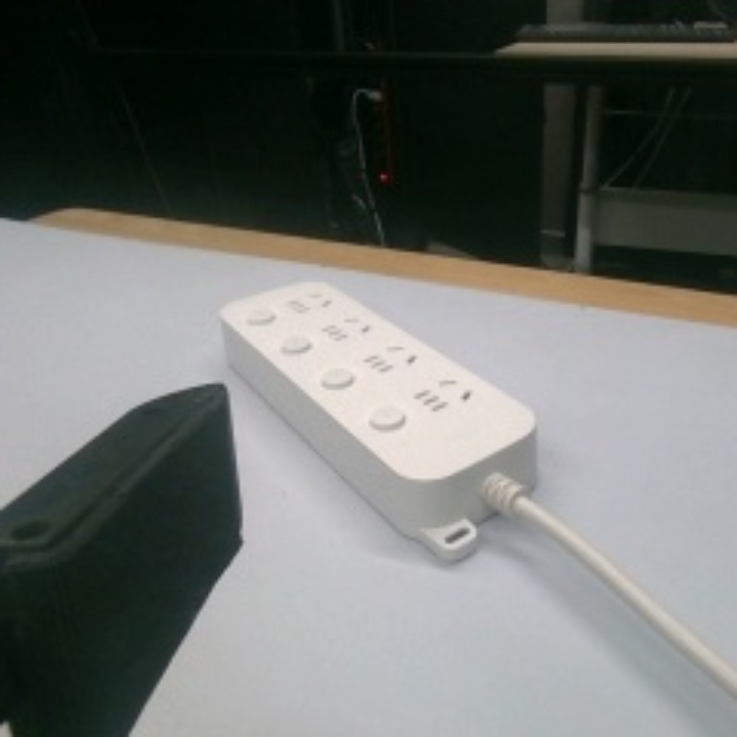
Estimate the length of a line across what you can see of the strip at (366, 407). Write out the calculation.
Real span ≈ 7.5 cm
Edge pixels: (321, 455), (427, 344)
Span in pixels = sqrt((427 - 321)^2 + (455 - 344)^2) = 153 px
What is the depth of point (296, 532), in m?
0.26
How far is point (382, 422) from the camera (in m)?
0.27
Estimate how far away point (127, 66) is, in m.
1.32
